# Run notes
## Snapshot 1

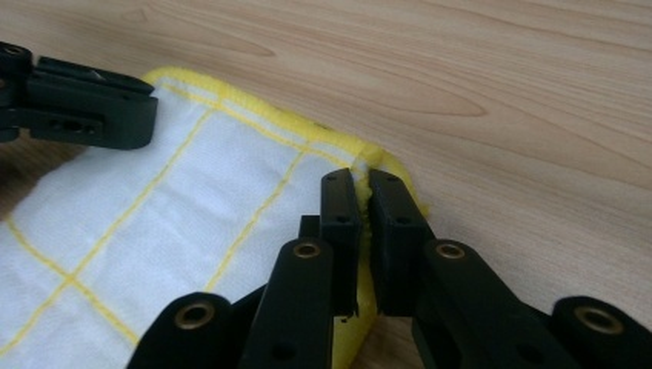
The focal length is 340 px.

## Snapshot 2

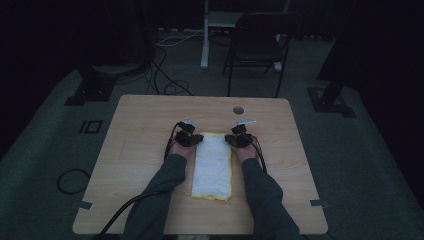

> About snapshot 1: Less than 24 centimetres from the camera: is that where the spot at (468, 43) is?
Yes.
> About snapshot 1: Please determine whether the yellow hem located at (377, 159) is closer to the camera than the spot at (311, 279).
No.
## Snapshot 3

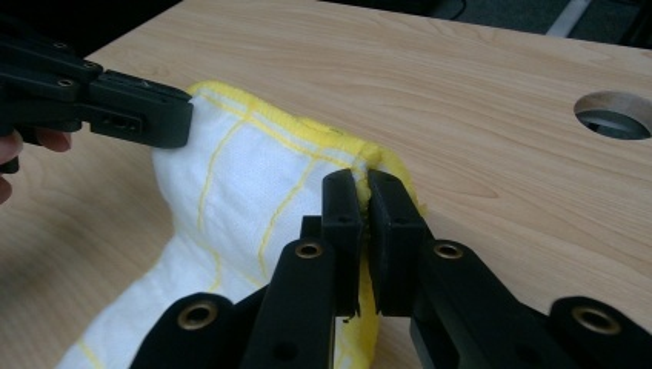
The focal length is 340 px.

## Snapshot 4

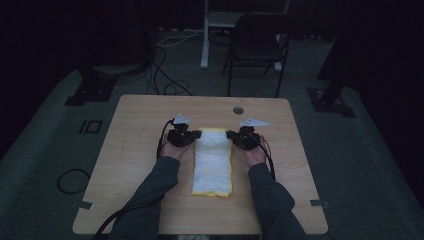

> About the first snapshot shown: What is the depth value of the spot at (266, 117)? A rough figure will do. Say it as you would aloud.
Twelve centimetres.
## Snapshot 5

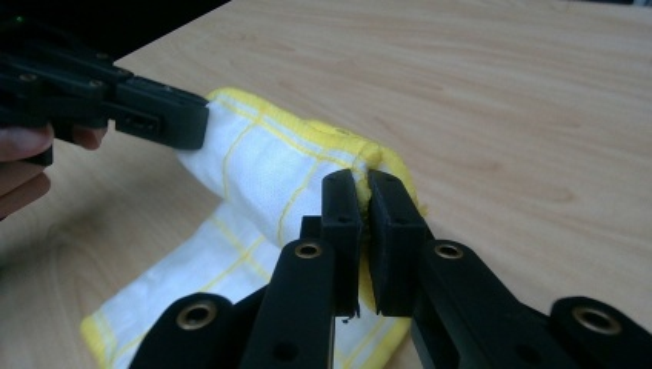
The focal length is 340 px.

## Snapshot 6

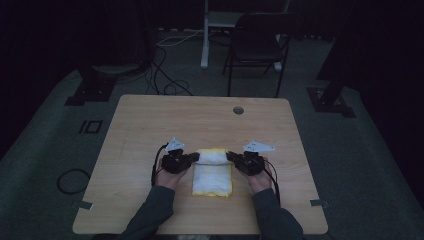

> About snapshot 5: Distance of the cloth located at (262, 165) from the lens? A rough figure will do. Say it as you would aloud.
Thirteen centimetres.
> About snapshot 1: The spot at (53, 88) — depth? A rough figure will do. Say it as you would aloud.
Twelve centimetres.
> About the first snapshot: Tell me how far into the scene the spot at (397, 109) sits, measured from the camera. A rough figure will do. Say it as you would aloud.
Thirteen centimetres.
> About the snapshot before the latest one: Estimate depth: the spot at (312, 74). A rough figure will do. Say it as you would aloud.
Thirty-three centimetres.
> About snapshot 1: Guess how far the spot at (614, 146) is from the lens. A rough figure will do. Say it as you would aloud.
Eleven centimetres.
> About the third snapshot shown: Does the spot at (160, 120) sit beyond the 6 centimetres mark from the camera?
Yes.
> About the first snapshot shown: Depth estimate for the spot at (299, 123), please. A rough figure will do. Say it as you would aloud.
Twelve centimetres.
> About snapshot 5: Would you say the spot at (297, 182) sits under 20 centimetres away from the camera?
Yes.
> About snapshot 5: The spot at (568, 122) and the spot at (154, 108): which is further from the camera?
The spot at (568, 122).
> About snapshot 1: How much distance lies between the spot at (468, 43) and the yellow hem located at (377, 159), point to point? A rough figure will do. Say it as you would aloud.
Eight centimetres.
